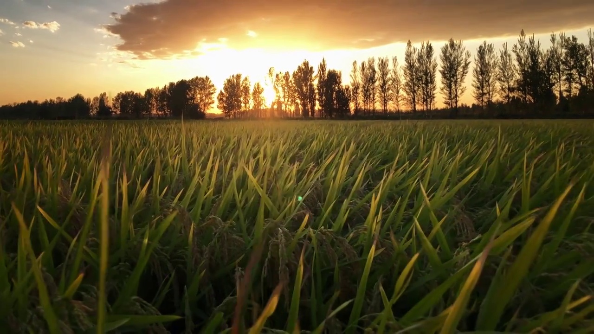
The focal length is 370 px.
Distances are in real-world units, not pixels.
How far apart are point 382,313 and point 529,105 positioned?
167ft

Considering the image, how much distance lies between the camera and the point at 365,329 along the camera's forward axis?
76 cm

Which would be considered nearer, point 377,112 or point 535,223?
point 535,223

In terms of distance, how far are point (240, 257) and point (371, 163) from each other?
6.92 feet

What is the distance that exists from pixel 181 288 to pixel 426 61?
56.7 metres

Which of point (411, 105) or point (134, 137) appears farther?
point (411, 105)

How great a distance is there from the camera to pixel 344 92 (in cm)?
6153

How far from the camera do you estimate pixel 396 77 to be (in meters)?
55.6

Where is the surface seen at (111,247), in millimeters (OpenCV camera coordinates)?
(-574, 249, 1136)

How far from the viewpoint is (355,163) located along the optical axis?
2.74m

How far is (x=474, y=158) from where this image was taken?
3.02 meters

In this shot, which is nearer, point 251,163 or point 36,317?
point 36,317

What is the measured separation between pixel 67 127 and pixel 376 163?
265 inches

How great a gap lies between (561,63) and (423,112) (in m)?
16.7

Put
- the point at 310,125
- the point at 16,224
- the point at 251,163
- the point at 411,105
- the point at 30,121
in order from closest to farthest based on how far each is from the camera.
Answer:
the point at 16,224 → the point at 251,163 → the point at 310,125 → the point at 30,121 → the point at 411,105

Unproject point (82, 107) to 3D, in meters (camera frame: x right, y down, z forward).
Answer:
(-37.39, -10.41, 64.00)

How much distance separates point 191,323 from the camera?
90cm

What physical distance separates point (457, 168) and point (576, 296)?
4.59ft

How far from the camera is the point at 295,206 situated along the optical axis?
5.50ft

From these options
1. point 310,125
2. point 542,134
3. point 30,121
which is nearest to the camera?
point 542,134

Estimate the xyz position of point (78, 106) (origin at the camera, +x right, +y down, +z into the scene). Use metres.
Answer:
(-36.80, -10.13, 61.78)

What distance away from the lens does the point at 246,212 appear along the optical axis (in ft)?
5.47

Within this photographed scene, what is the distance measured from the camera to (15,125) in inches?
346
